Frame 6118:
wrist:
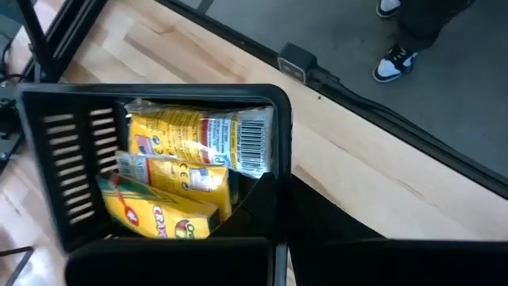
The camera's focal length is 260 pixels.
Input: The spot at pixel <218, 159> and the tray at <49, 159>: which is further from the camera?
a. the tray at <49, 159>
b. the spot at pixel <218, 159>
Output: a
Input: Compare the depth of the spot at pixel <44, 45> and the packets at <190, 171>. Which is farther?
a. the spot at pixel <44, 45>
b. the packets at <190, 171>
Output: a
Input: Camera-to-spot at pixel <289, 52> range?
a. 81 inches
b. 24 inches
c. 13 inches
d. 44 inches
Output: c
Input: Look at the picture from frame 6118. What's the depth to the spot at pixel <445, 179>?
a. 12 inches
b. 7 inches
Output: a
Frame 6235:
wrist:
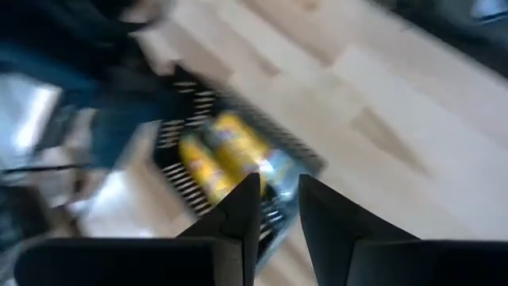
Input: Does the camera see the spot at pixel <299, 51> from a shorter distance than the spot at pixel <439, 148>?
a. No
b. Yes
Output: a
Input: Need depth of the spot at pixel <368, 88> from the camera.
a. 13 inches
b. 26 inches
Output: a
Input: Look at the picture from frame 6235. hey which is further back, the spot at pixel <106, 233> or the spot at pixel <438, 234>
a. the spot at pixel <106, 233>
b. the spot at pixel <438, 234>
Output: a
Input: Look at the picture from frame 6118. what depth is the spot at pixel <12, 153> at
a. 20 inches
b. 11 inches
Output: a
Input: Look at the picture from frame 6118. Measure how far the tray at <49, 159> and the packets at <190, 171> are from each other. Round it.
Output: 3 inches
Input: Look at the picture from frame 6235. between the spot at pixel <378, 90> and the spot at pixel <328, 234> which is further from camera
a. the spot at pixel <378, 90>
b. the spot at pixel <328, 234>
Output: a
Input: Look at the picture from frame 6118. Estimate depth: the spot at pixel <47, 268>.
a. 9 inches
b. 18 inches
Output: b
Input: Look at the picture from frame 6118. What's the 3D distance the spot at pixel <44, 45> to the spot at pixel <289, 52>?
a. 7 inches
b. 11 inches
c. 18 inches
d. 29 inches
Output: c
